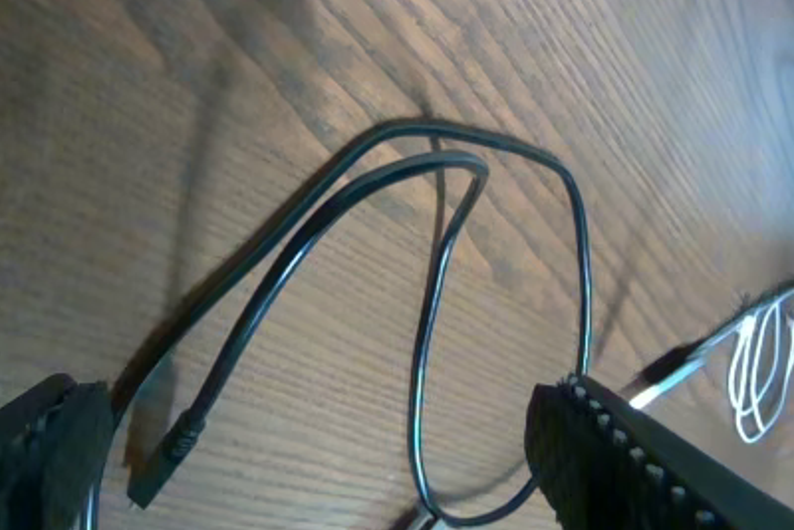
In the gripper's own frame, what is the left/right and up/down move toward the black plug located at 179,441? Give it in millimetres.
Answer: 37 mm left; 66 mm down
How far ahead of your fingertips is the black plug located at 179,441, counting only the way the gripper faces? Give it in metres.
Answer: Approx. 0.054 m
